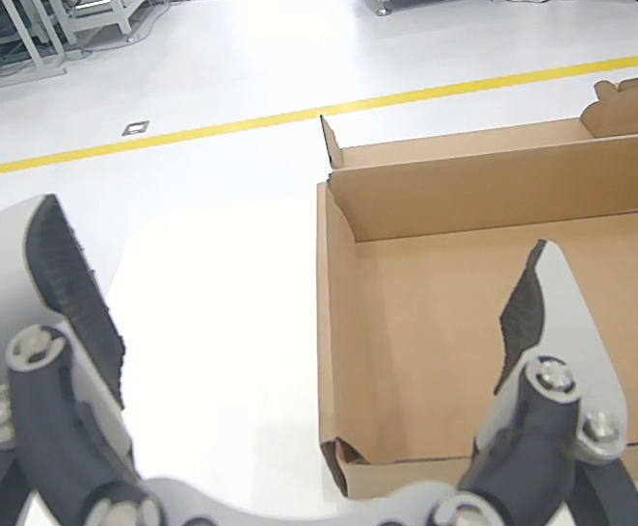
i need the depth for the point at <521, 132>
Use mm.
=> 590 mm
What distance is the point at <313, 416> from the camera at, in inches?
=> 12.0 in
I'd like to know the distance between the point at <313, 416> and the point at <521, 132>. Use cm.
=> 47.2 cm
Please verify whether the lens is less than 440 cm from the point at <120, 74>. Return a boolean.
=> true
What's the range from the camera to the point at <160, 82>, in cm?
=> 255.3 cm
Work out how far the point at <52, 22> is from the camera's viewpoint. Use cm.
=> 319.7 cm
